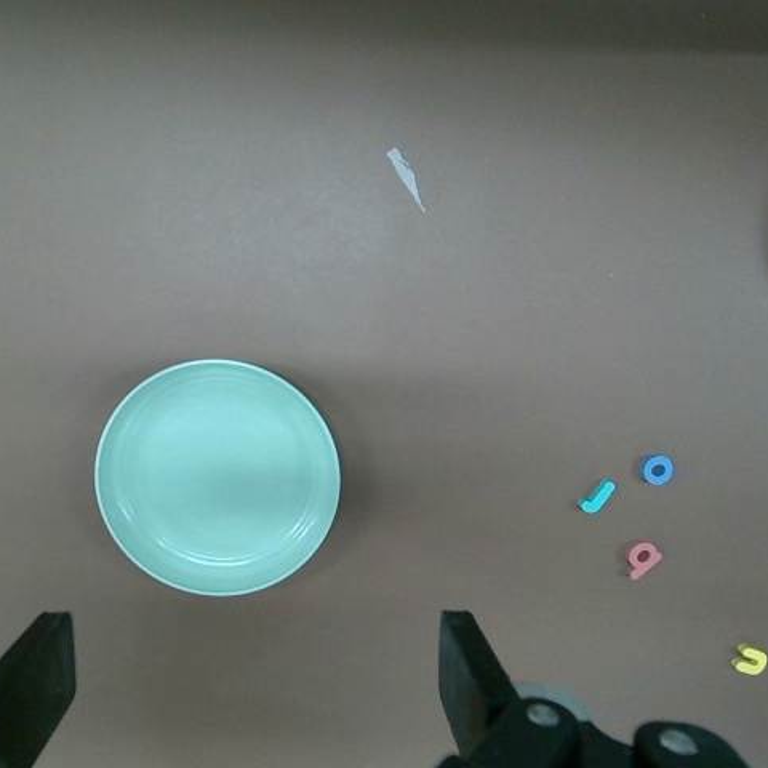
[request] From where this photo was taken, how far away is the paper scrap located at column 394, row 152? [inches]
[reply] Approx. 19.0 inches.
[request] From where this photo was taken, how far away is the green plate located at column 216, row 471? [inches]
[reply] Approx. 20.4 inches.
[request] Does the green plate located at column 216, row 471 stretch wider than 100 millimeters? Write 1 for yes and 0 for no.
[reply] 1
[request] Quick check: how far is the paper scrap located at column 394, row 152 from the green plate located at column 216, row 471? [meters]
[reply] Approx. 0.293 meters.
